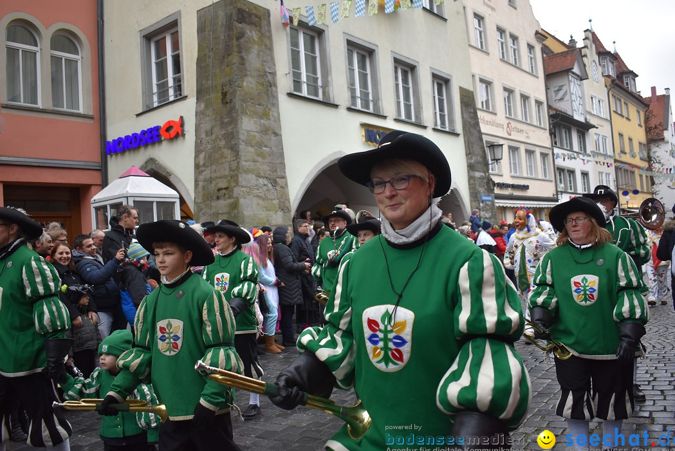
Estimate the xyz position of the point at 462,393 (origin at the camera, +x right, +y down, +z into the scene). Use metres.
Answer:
(0.40, 0.54, 1.86)

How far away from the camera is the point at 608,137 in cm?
4040

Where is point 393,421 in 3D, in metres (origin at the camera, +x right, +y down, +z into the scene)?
(0.20, 0.70, 2.07)

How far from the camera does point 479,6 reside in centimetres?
2556

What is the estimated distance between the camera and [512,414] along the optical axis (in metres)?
1.85

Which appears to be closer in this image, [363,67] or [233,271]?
[233,271]

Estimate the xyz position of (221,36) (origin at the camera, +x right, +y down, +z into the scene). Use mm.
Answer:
(-2518, -4077, 12461)

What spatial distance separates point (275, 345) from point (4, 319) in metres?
5.14

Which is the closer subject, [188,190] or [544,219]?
[188,190]

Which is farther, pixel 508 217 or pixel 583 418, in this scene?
pixel 508 217

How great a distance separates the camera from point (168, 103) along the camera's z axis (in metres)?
13.6

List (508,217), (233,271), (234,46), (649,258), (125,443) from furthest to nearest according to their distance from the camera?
(508,217)
(234,46)
(649,258)
(233,271)
(125,443)

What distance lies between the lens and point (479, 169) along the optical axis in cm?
2064

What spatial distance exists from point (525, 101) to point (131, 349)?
93.8 feet

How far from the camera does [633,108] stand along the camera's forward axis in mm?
47041

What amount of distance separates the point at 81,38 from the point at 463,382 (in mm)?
15444

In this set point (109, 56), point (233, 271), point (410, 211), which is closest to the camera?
point (410, 211)

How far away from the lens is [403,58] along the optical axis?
17.8 metres

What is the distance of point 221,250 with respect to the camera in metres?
5.72

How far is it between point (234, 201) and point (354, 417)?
10.1m

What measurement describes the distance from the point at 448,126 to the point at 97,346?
16.0 metres

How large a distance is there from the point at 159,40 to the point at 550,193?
2208 centimetres

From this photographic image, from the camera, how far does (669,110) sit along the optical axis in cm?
5823
